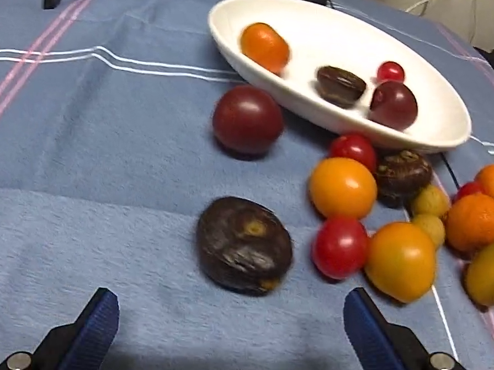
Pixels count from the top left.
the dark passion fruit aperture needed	4.4 centimeters
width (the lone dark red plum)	4.1 centimeters
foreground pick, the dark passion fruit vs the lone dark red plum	The dark passion fruit
